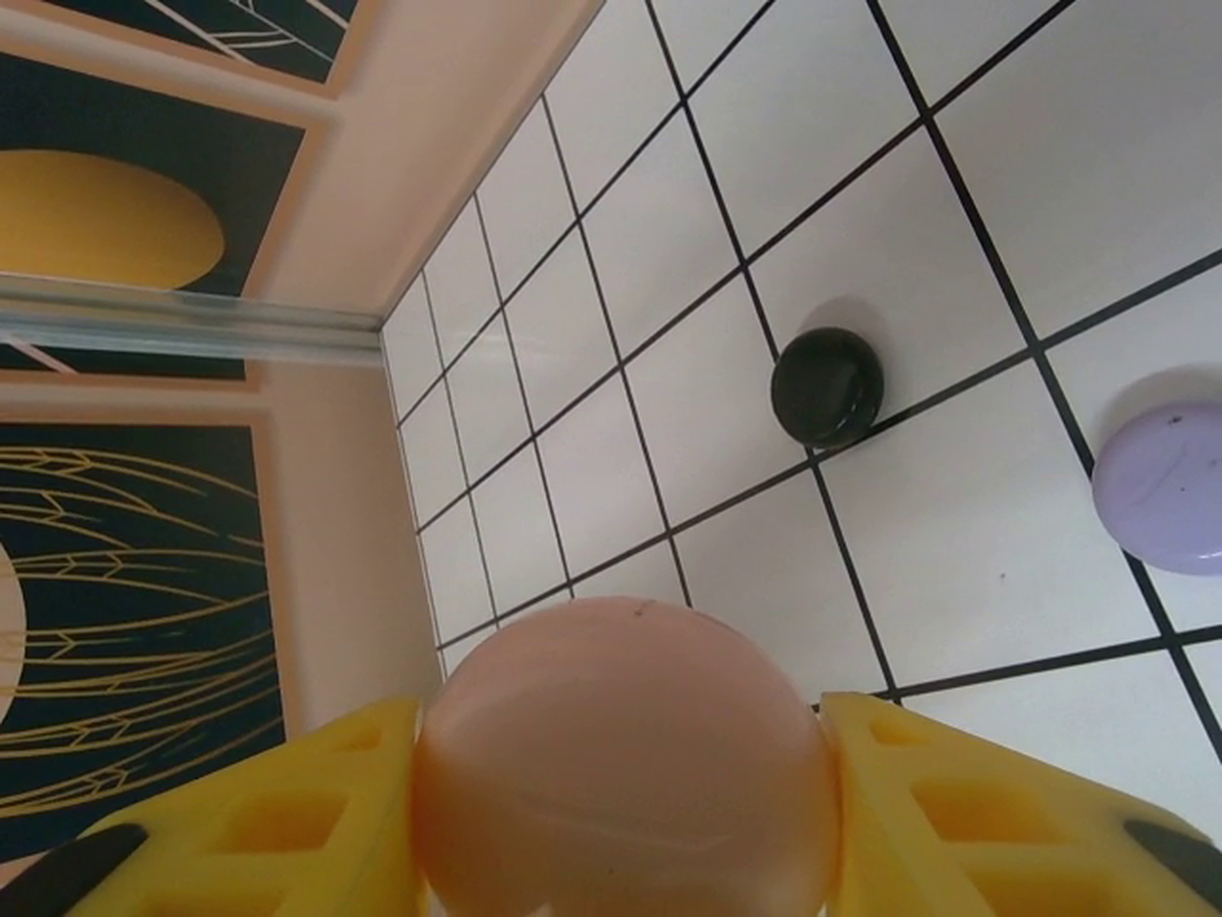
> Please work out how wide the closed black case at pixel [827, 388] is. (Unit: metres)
Just about 0.046 m.
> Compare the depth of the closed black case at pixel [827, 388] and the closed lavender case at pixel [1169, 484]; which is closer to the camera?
The closed lavender case, by the look of it.
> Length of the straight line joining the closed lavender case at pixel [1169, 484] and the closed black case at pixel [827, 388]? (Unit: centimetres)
12.0 cm
